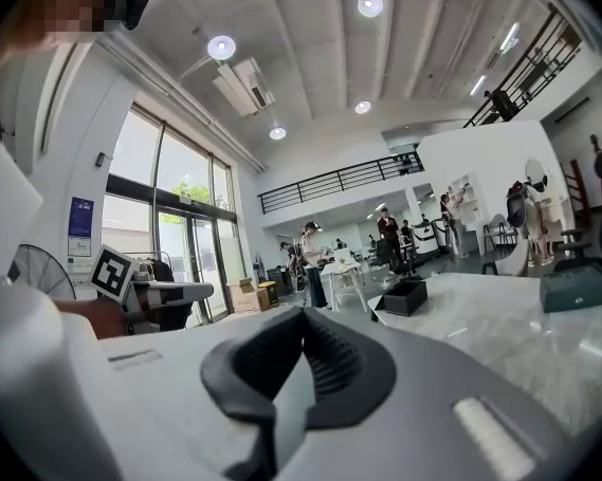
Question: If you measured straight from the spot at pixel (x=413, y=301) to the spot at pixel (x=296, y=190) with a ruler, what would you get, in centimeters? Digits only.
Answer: 541.9

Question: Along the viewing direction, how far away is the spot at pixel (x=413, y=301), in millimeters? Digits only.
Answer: 615

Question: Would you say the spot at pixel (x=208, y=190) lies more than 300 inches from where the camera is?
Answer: nope

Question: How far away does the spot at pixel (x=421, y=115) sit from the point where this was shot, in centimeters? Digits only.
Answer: 444.3

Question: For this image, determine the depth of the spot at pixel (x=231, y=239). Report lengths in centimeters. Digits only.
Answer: 438.0

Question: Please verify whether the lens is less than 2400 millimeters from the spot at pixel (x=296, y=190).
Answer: nope

